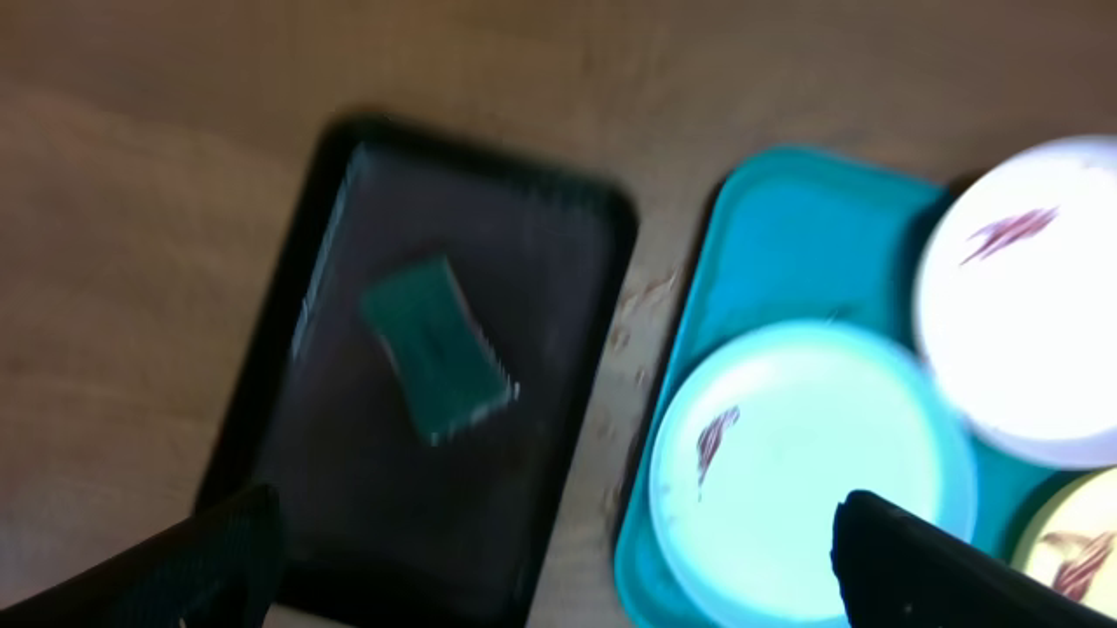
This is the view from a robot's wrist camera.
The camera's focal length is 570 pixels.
Q1. Estimate the actual length of the green sponge. Report lengths in cm. Tell me briefly.
A1. Based on the photo, the length of the green sponge is estimated at 10.4 centimeters.

Q2. Where along the depth axis is the pale blue plate, counting from the camera? Report lengths in cm. Tell me briefly.
A2. The depth of the pale blue plate is 33.8 centimeters.

